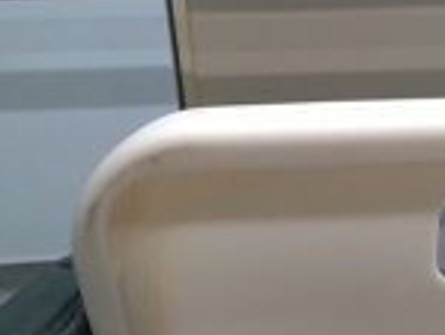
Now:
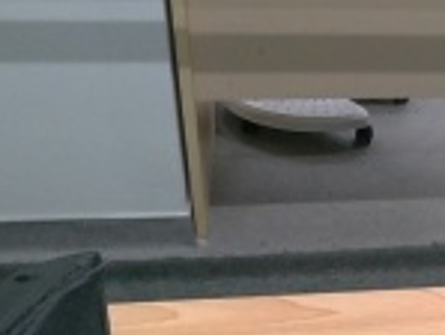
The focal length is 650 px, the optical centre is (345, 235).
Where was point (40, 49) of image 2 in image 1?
[54, 97]
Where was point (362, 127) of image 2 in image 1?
hidden
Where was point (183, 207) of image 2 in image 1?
hidden
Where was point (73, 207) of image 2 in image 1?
hidden
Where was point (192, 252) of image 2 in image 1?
hidden
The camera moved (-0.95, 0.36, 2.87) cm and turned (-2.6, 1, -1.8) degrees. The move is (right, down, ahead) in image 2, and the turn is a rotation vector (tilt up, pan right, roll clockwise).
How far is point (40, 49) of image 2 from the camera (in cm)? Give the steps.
In image 1: (54, 97)
Lens distortion: small
Corrected for the turn = (54, 97) rotated by (2.6, -1, 1.8) degrees = (42, 55)
Parallax in y = 55 − 49 = 6 px, too small to triangulate
Estimated depth ≈ 116.8 cm
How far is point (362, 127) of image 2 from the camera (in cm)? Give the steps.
In image 1: hidden, so can't triangulate
Estimated depth ≈ 186.2 cm
